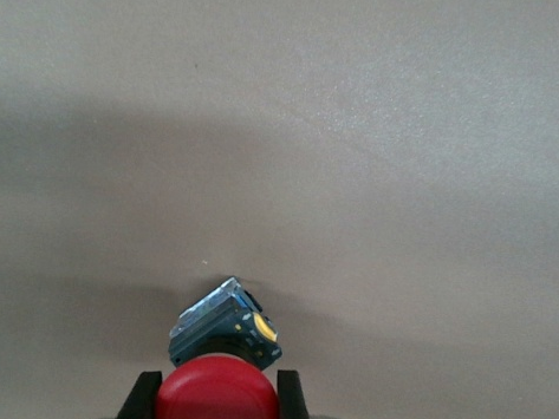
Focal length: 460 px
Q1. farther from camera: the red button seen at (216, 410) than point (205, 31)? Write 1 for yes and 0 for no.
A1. 0

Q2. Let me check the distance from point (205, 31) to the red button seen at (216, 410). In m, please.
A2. 0.143

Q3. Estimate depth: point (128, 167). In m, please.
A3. 0.194

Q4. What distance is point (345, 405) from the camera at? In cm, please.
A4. 22.6

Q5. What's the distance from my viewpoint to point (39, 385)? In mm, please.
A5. 211

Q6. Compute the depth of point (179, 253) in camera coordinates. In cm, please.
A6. 20.3

